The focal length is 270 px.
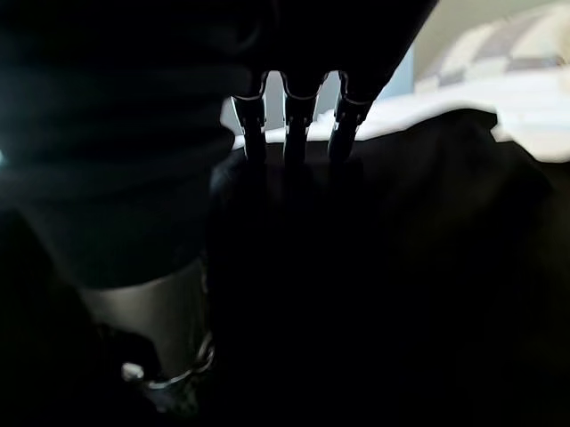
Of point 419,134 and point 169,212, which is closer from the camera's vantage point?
point 169,212

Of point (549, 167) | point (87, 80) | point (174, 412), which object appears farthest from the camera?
point (549, 167)

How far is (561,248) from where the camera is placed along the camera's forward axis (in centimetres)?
14.0

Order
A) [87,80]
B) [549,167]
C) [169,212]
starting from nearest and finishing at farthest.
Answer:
[87,80] → [169,212] → [549,167]

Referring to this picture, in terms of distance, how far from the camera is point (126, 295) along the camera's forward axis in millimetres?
73

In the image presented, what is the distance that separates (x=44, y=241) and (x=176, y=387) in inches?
2.78

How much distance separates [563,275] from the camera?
0.13 meters

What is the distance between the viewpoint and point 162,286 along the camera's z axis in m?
0.07

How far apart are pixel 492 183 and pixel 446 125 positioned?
0.165 feet

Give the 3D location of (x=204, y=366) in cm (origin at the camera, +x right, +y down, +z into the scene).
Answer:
(-2.9, 5.7, 10.7)

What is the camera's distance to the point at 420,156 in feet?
0.50

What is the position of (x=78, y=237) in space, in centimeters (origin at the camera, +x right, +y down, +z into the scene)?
(-4.6, 0.3, 6.3)

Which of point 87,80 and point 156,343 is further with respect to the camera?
point 156,343

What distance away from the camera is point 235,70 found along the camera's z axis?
0.06 meters

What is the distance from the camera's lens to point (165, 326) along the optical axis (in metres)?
0.08

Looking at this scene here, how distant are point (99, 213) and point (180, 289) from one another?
0.098 ft

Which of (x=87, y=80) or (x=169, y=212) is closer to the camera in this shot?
(x=87, y=80)

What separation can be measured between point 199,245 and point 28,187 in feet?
0.14

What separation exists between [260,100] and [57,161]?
0.08 meters

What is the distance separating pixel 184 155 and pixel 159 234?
0.02 metres

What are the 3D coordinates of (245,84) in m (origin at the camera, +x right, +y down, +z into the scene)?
(-0.008, -0.033, 0.063)

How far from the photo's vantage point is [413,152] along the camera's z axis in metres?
0.15

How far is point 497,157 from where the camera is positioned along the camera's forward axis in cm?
14.7
